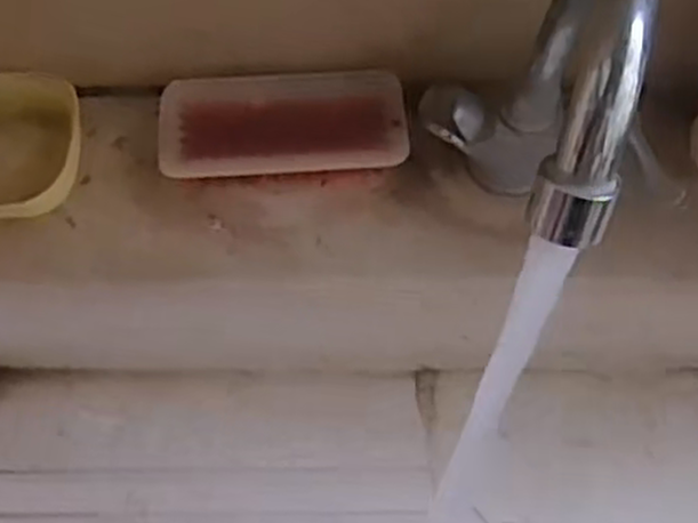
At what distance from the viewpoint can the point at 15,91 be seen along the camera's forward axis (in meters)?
0.481

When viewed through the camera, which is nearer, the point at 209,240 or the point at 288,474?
the point at 209,240

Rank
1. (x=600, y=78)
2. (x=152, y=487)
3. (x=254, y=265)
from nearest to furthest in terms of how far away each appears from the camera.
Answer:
(x=600, y=78), (x=254, y=265), (x=152, y=487)

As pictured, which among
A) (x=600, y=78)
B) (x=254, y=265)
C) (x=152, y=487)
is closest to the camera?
(x=600, y=78)

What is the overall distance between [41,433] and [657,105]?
430 millimetres

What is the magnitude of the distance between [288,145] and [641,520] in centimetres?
31.7

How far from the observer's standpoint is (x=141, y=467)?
0.571 metres

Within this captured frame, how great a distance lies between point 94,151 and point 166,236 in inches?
2.57

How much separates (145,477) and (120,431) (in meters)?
0.039

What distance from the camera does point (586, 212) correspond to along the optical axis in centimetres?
26.1

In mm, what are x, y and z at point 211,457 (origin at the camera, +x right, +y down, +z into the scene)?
(-89, 126, 577)

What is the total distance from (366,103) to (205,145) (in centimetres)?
9.0

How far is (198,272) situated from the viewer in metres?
0.466

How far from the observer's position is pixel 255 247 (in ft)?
1.540

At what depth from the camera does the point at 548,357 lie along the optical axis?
61.5 centimetres

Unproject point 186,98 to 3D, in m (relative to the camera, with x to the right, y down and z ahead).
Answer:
(-0.088, -0.089, 0.474)

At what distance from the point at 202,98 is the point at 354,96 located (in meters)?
0.083

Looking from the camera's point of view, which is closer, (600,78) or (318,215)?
(600,78)

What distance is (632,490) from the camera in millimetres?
577

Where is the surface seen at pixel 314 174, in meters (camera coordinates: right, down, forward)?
(-0.019, -0.048, 0.483)

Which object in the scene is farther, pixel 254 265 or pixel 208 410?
pixel 208 410

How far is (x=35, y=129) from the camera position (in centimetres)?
48.1

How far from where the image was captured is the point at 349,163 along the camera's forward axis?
0.472 meters
